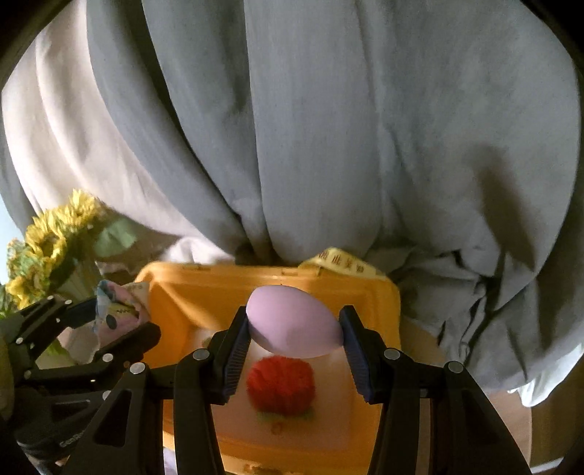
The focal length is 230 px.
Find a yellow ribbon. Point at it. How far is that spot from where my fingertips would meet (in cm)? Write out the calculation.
Where the fingertips would meet: at (297, 313), depth ≈ 12.9 cm
Yellow ribbon: at (343, 263), depth ≈ 20.1 cm
Ahead = object depth − fingertip depth = 20.1 − 12.9 = 7.2 cm
Right of the fingertips ≈ 4.3 cm
Down from the fingertips ≈ -2.6 cm
Distance = √(ahead² + right² + down²) = √(7.2² + 4.3² + (-2.6)²) = 8.8 cm
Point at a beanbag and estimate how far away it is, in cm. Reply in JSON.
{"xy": [117, 311], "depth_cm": 11.3}
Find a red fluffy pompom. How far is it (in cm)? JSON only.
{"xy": [280, 386], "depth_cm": 20.2}
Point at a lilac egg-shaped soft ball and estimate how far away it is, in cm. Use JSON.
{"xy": [292, 327], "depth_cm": 10.0}
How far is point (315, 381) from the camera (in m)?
0.259
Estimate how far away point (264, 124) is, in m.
0.167
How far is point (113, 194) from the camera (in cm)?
28.3
